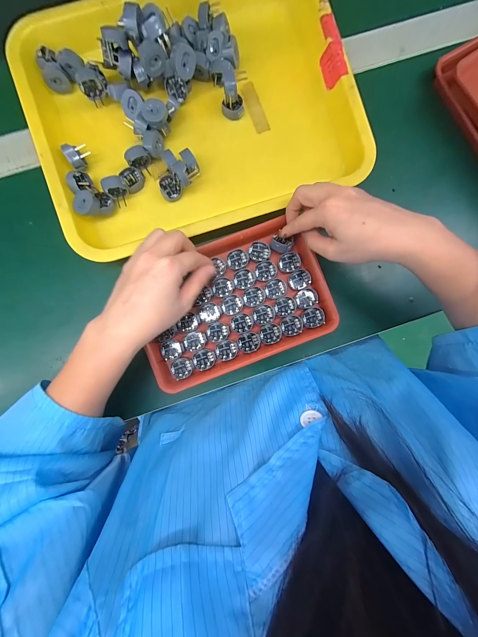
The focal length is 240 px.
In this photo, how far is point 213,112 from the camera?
311 mm

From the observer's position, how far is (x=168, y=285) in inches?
8.61

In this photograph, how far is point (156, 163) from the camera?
1.015 ft

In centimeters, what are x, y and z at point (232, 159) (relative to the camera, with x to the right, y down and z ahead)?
(-0.8, -21.4, 32.1)

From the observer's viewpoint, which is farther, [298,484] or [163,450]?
[163,450]

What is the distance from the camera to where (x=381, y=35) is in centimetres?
33.1

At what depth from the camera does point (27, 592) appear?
0.146 meters

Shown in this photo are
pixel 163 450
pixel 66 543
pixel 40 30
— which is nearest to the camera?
pixel 66 543

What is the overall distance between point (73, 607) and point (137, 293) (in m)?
0.204

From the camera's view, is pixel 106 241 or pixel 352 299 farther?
pixel 352 299

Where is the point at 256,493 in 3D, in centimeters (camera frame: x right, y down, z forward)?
(1.2, 12.8, 17.4)

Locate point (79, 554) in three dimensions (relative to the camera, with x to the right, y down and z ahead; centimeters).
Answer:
(-11.0, 16.3, 16.5)

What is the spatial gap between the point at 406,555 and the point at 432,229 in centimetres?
24.3

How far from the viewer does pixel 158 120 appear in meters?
0.278

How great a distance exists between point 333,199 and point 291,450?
22.6cm

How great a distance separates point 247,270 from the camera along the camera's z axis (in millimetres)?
307

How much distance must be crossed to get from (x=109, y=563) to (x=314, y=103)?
50.6 centimetres

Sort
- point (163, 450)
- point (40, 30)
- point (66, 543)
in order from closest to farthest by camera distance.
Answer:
point (66, 543), point (163, 450), point (40, 30)

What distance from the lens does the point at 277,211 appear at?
0.287 meters

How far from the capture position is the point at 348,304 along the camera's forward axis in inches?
14.00

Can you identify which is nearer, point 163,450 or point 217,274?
point 163,450

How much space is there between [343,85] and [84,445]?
500 mm

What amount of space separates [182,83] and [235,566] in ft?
1.540
